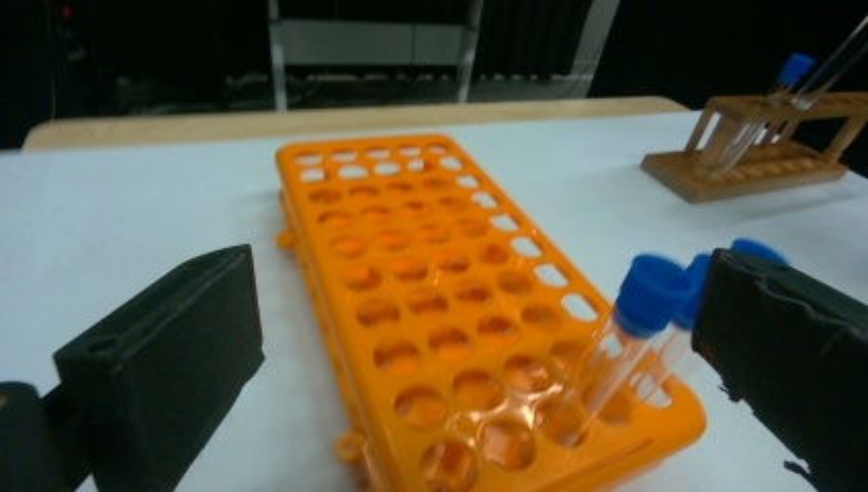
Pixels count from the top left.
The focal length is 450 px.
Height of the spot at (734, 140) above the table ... 5.7 centimetres
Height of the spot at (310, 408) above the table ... 0.0 centimetres
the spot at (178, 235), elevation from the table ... 0.0 centimetres
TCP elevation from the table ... 11.3 centimetres
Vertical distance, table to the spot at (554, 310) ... 4.9 centimetres
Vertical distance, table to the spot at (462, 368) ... 4.8 centimetres
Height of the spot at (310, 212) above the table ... 4.9 centimetres
